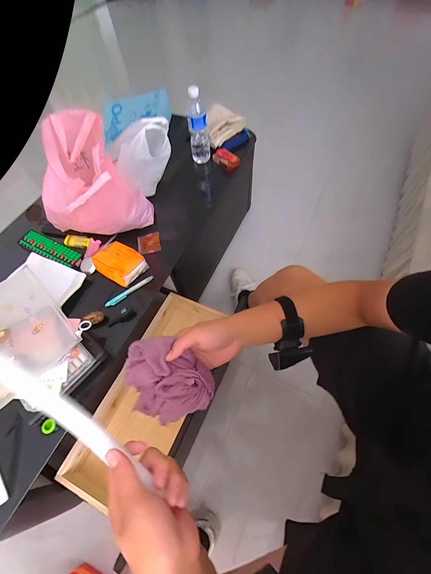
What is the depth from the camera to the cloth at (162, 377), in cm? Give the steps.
Opposite edges: (125, 381), (214, 381)
True size parallel to the image plane ~ 13.2 cm
Size in the image = 214 - 125 = 89 px
Focal length ~ 260 px
Distance = focal length * true size / size in the image = 260 * 13.2 / 89 = 38.6 cm
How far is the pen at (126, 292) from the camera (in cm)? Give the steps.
Opposite edges: (105, 307), (154, 276)
True size parallel to the image plane ~ 15.2 cm
Size in the image = sqrt((154 - 105)**2 + (307 - 276)**2) = 58 px
Distance = focal length * true size / size in the image = 260 * 15.2 / 58 = 68.1 cm
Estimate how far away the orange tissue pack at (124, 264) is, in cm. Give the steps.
Opposite edges: (100, 249), (130, 283)
True size parallel to the image plane ~ 12.5 cm
Size in the image = sqrt((130 - 100)**2 + (283 - 249)**2) = 45 px
Distance = focal length * true size / size in the image = 260 * 12.5 / 45 = 72.2 cm
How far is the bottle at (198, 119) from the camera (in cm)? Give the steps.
Opposite edges: (192, 84), (202, 164)
True size parallel to the image plane ~ 25.9 cm
Size in the image = sqrt((202 - 192)**2 + (164 - 84)**2) = 81 px
Distance = focal length * true size / size in the image = 260 * 25.9 / 81 = 83.1 cm
